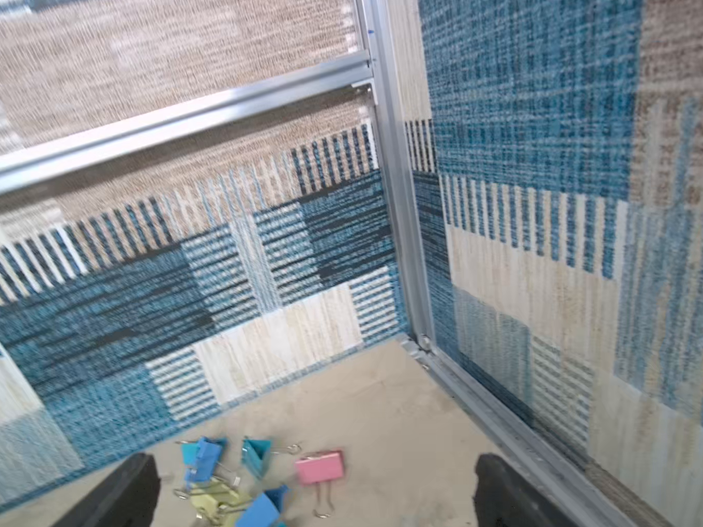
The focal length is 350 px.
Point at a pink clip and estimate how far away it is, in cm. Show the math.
Location: (321, 466)
Edge pixels: (297, 471), (343, 462)
Span in the image = sqrt((343 - 297)^2 + (471 - 462)^2) = 47 px
Physical span ≈ 5.3 cm
Distance = focal length * physical span / span in the image = 350 * 5.3 / 47 = 39.5 cm
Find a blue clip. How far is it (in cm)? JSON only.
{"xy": [256, 448], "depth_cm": 41.5}
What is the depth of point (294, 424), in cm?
47.2
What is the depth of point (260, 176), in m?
0.473
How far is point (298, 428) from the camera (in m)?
0.463
